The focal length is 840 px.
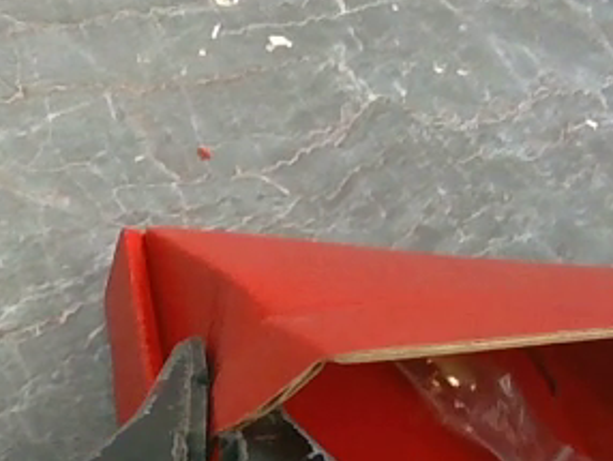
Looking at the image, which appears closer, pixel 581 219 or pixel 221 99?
pixel 221 99

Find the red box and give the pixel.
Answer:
(386, 314)

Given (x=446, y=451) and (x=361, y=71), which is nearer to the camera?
(x=446, y=451)

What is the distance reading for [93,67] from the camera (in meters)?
0.25

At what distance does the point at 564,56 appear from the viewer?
36.1cm

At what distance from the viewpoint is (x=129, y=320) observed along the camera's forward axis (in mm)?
177

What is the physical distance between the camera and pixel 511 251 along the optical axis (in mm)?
274

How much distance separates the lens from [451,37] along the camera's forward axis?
335 millimetres

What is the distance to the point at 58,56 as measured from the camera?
0.798ft

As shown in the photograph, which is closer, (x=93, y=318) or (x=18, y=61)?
(x=93, y=318)

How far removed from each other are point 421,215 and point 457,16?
11.5cm

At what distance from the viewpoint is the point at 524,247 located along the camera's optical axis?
27.8 cm

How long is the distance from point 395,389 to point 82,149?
10.5 cm

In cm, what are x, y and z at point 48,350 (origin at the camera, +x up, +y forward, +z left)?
(-2.8, 18.7, 5.9)

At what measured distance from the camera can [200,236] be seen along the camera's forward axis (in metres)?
0.19

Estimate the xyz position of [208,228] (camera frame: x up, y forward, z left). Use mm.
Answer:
(0, 229, 27)

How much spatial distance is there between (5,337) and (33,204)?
0.04m

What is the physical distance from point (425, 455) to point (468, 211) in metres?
0.09
